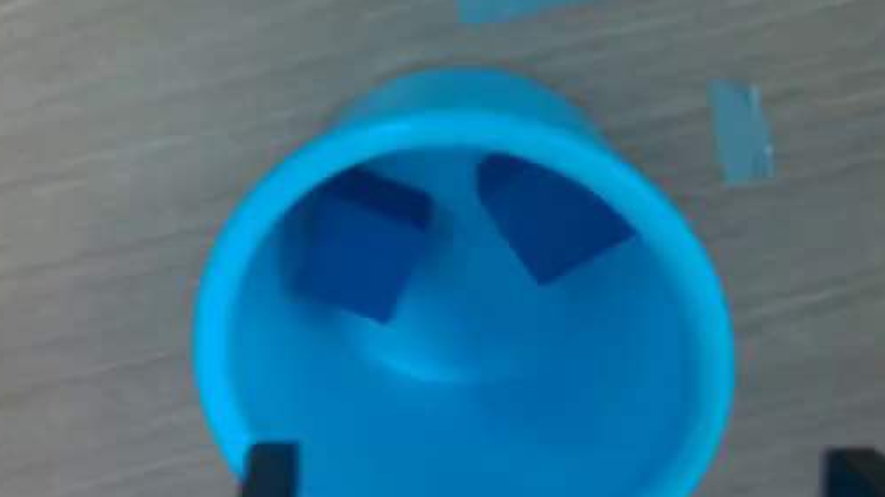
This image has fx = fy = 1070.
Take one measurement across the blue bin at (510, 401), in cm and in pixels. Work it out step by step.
Physical size: about 9.4 cm
Edges: (199, 298), (720, 298)
Size in the image = 720 - 199 = 521 px
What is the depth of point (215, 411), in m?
0.208
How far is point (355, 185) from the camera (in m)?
0.255
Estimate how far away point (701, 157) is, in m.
0.260
